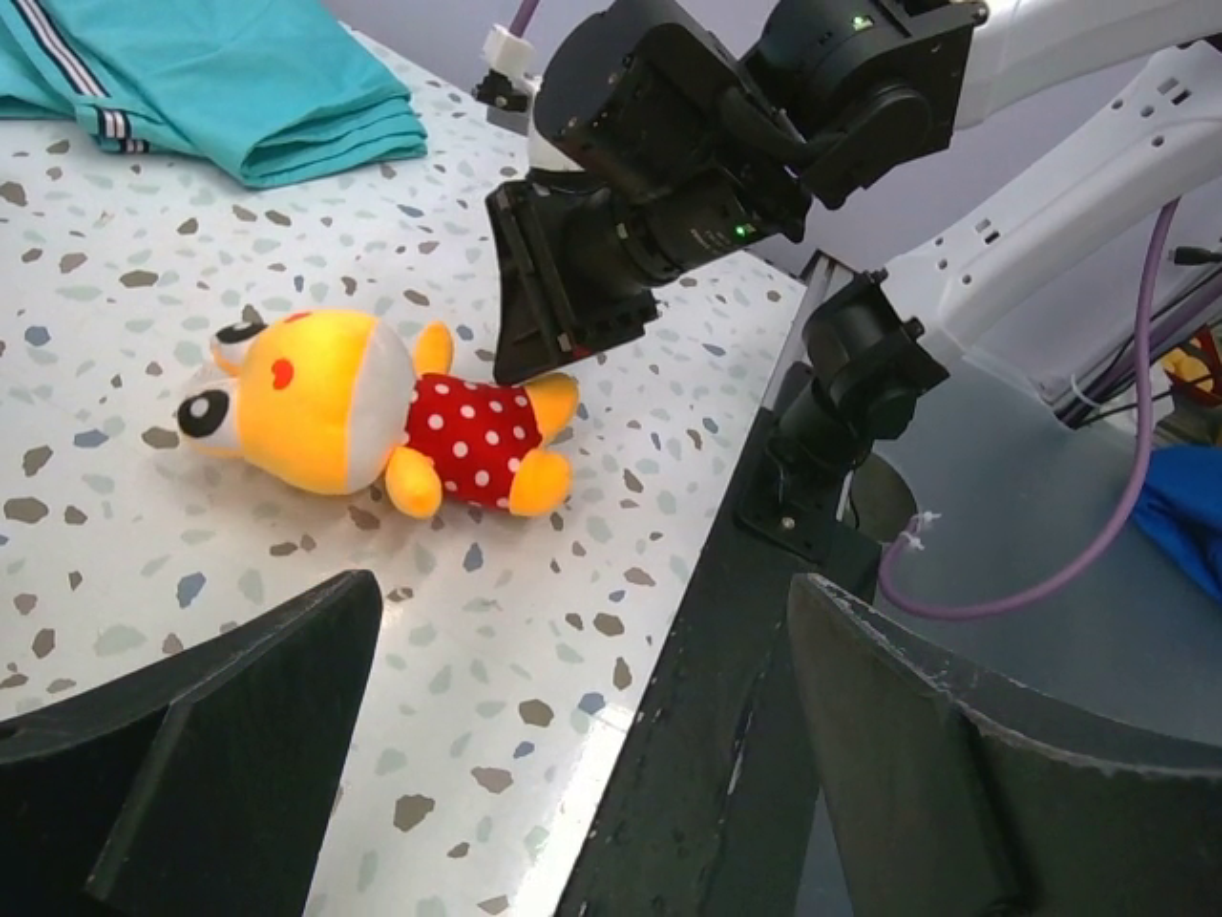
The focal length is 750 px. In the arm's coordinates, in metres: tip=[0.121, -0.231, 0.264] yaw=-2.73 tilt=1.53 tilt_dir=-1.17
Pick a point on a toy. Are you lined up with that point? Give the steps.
Toy: at (325, 402)
Where the gripper would land if it went straight down: (420, 855)
Gap right in the image ≈ -0.086 m
Gap up in the image ≈ 0.176 m
Image right, in the arm's axes = (cos(yaw), sin(yaw)) = (cos(-2.73), sin(-2.73)) = (-0.916, -0.400)
Image up, in the arm's axes = (-sin(yaw), cos(yaw)) = (0.400, -0.916)
Move = gap right · image right + gap up · image up = -0.086 · (-0.916, -0.400) + 0.176 · (0.400, -0.916) = (0.149, -0.127) m
New position = tip + move = (0.121, -0.231) + (0.149, -0.127) = (0.270, -0.358) m
Length of the move = √(0.149² + (-0.127)²) = 0.196 m
Lined up (within 0.02 m)? 0.196 ≥ 0.02, so no
